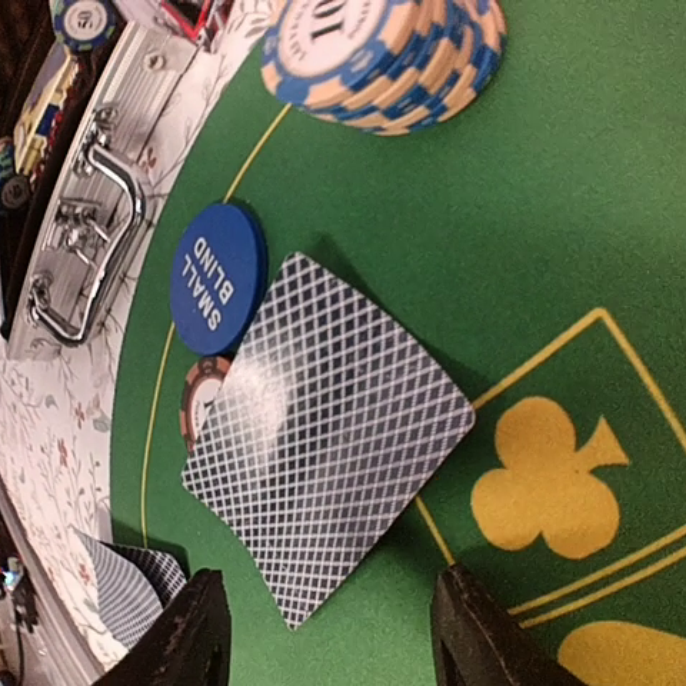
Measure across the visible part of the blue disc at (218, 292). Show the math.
True span: about 4.7 cm
Opposite edges: (218, 203), (218, 353)
Apparent span = 353 - 203 = 150 px
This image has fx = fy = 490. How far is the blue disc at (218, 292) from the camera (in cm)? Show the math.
Distance from the camera = focal length * true span / apparent span = 490 * 4.7 / 150 = 15.4 cm
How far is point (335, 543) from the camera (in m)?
0.11
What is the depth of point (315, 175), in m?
0.12
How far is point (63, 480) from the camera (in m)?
0.27
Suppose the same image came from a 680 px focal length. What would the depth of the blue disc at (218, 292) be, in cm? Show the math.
Distance from the camera = focal length * true span / apparent span = 680 * 4.7 / 150 = 21.3 cm
